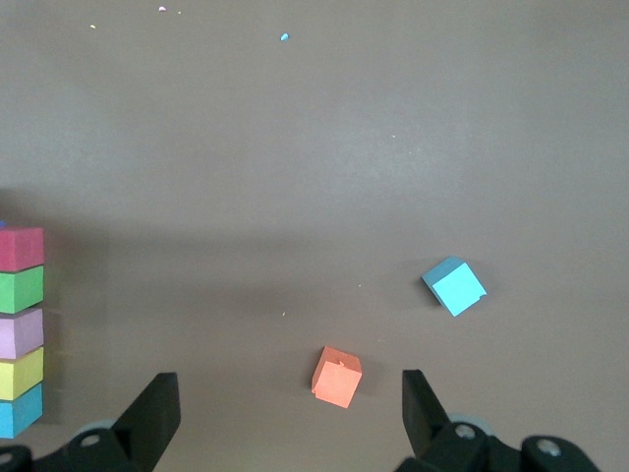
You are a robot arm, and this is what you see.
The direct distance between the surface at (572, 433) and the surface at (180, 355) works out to 0.676 meters.
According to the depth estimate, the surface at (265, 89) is 0.575 meters from the camera.
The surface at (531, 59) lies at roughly 0.564 meters from the camera.
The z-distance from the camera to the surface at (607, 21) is 0.555 meters.
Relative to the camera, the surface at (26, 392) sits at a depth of 0.606 meters.
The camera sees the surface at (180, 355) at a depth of 0.632 meters.
